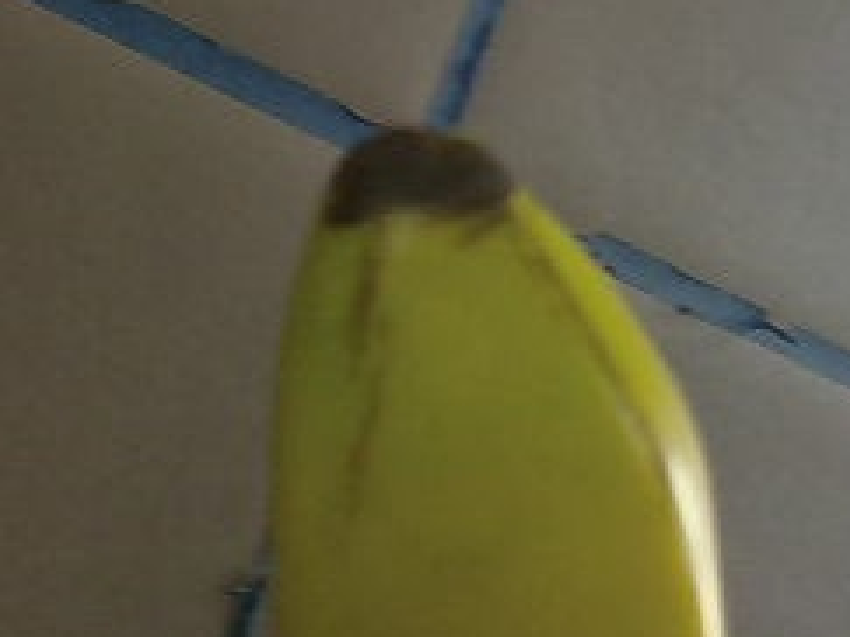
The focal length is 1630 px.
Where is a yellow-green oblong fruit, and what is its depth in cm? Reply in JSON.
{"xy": [498, 544], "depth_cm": 15.6}
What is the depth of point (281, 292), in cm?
38.9
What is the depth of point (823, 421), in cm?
48.5
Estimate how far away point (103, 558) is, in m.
0.372
